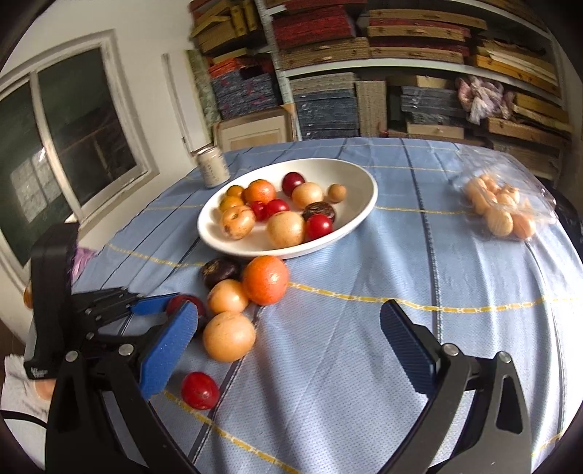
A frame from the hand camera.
Rejecting the object shown lower in the frame, which of the small red tomato near (199,392) or the mandarin near (266,277) would be chosen?
Answer:
the mandarin
After spinning the image a full circle, would the small red tomato near (199,392) lie left or right of centre?
Answer:
left
If you moved straight from the lens to each object at the same pace, which trip, to the small red tomato near (199,392) or the mandarin near (266,277), would be slower?
Answer:
the mandarin
Which wording, farther from or closer to, turns 'the dark fruit near (221,269) is ___ the lens than the small red tomato near (199,392)' into an incorrect statement?
Answer:
closer to
